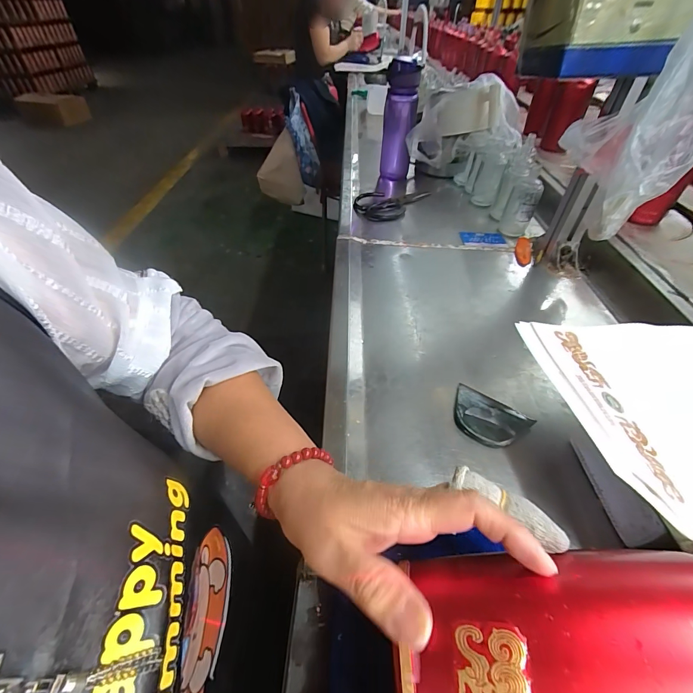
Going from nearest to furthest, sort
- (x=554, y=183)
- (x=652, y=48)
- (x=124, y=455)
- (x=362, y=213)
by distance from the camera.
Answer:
(x=124, y=455), (x=652, y=48), (x=362, y=213), (x=554, y=183)

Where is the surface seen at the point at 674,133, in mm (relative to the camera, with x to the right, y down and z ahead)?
(351, -227, 373)

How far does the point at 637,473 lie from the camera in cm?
25.9

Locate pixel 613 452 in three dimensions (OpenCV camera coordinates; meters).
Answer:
(0.204, 0.081, 0.267)

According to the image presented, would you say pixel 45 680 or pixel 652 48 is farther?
pixel 652 48

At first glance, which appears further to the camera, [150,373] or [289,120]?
[289,120]

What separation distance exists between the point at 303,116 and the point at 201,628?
1493 mm

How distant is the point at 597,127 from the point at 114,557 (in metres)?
0.623

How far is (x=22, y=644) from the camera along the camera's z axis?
12.7cm

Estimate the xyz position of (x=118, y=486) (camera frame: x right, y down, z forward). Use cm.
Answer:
(-11.8, 7.2, 18.1)

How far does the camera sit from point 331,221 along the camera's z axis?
2.088m

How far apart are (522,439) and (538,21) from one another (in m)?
0.505

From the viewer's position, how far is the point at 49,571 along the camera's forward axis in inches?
5.34

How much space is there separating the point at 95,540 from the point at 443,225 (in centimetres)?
72.3

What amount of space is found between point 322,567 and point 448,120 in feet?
2.892

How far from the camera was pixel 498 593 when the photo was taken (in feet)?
0.566

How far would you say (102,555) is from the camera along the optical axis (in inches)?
6.15

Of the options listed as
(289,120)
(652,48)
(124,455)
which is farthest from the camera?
(289,120)

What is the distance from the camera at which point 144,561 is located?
6.78 inches

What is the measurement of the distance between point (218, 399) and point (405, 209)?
0.625 m

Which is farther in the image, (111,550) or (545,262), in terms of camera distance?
(545,262)

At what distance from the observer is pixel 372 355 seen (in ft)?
1.429

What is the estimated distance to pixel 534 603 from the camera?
168 millimetres
